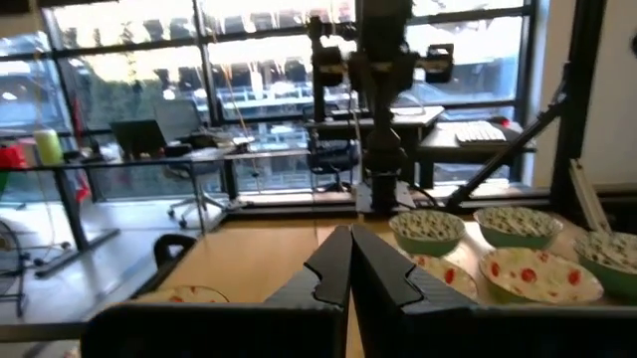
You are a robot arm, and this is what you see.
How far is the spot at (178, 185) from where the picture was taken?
3.28 m
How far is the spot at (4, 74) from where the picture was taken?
3.11 m
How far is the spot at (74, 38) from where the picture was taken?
3.03 m
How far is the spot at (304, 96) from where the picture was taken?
3.10 m
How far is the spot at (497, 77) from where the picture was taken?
2.92 m
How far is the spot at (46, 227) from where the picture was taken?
2.86 m
